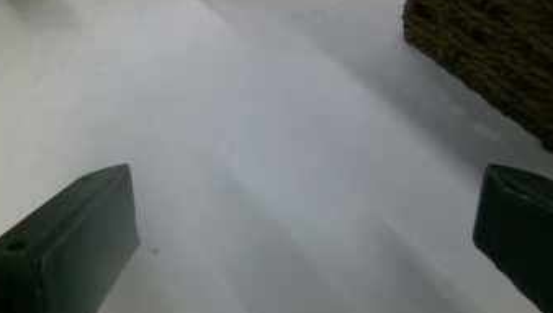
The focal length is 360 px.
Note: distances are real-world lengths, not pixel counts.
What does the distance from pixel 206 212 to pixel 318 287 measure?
47 millimetres

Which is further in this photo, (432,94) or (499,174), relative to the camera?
(432,94)

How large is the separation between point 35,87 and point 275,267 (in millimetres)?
141

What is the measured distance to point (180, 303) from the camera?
0.379 ft

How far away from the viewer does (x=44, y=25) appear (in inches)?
7.42

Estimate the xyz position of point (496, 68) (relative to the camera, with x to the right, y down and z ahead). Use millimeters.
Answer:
(87, -35, 141)

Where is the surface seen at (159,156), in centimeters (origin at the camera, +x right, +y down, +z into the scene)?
(-4.8, 0.0, 14.4)

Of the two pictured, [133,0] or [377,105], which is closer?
[377,105]

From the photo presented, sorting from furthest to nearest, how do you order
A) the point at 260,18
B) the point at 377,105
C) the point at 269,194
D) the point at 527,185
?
1. the point at 260,18
2. the point at 377,105
3. the point at 269,194
4. the point at 527,185

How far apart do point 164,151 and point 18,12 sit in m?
0.136

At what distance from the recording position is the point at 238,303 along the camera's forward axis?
115 mm

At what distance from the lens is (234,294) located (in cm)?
11.7

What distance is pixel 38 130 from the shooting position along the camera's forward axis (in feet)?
0.501

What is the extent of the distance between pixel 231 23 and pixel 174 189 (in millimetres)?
96

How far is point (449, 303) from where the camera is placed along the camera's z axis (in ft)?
0.373

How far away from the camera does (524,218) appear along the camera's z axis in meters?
0.074

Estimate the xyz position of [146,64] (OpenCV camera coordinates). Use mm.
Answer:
(-63, -45, 171)

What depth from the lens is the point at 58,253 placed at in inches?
2.35

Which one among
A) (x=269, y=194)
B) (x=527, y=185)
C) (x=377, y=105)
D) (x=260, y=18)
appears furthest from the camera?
(x=260, y=18)

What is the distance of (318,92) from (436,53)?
0.057 metres

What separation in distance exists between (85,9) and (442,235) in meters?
0.210

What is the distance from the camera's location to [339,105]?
0.506ft
